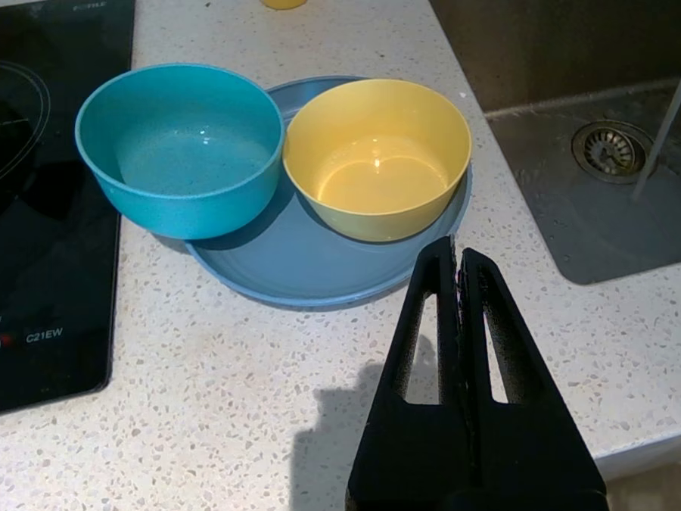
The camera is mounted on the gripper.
Swinging the camera left or right would put the drain strainer closer to the centre of view. Which is it?
a. right
b. left
Answer: a.
When the drain strainer is dragged toward the photo's centre, which side of it leads, right or left?
a. right
b. left
Answer: b.
